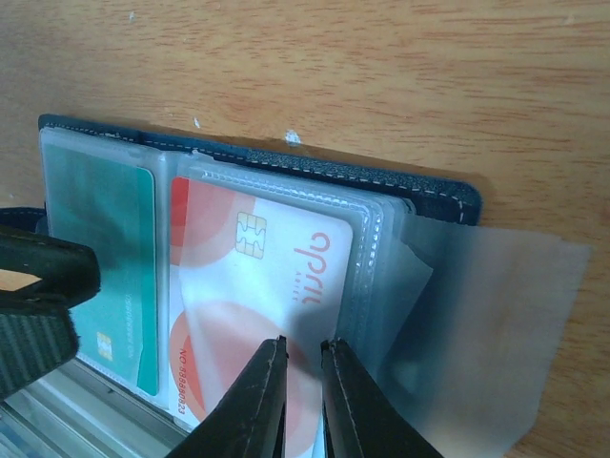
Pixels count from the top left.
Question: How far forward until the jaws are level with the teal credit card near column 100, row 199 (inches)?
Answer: Around 1.8 in forward.

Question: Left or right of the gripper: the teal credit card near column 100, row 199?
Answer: left

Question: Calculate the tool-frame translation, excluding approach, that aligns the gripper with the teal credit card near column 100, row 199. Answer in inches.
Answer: The gripper should go 2.7 in left and 1.0 in up.

